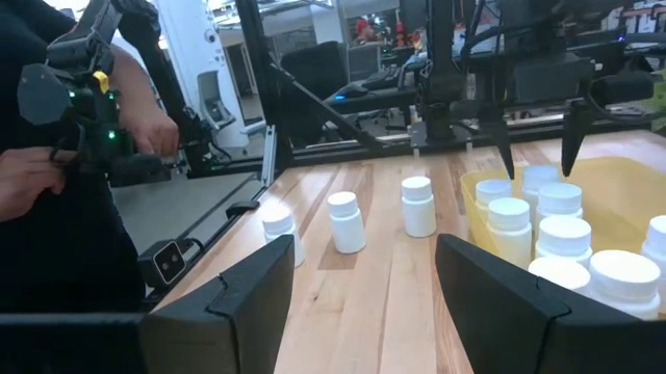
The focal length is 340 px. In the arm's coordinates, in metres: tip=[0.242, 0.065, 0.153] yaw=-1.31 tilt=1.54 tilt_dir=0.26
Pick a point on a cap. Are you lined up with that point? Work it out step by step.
Cap: at (417, 188)
Going straight down, the gripper lands: below the picture
Gap right in the picture ~ 0.073 m
Gap up in the picture ~ 0.283 m
Picture right, in the arm's axes = (cos(yaw), sin(yaw)) = (cos(-1.31), sin(-1.31)) = (0.258, -0.966)
Picture up, in the arm's axes = (-sin(yaw), cos(yaw)) = (0.966, 0.258)
Move = gap right * picture right + gap up * picture up = 0.073 * (0.258, -0.966) + 0.283 * (0.966, 0.258) = (0.292, 0.002) m
New position = tip + move = (0.242, 0.065) + (0.292, 0.002) = (0.534, 0.067) m
Length of the move = sqrt(0.292**2 + 0.002**2) = 0.292 m
Lined up (within 0.02 m)? 0.292 >= 0.02, so no
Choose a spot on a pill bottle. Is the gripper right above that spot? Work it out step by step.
Pill bottle: at (510, 226)
Going straight down, the gripper lands: below the picture
Gap right in the picture ~ 0.135 m
Gap up in the picture ~ 0.181 m
Picture right, in the arm's axes = (cos(yaw), sin(yaw)) = (cos(-1.31), sin(-1.31)) = (0.258, -0.966)
Picture up, in the arm's axes = (-sin(yaw), cos(yaw)) = (0.966, 0.258)
Move = gap right * picture right + gap up * picture up = 0.135 * (0.258, -0.966) + 0.181 * (0.966, 0.258) = (0.210, -0.084) m
New position = tip + move = (0.242, 0.065) + (0.210, -0.084) = (0.452, -0.019) m
Length of the move = sqrt(0.210**2 + (-0.084)**2) = 0.226 m
Lined up (within 0.02 m)? 0.226 >= 0.02, so no
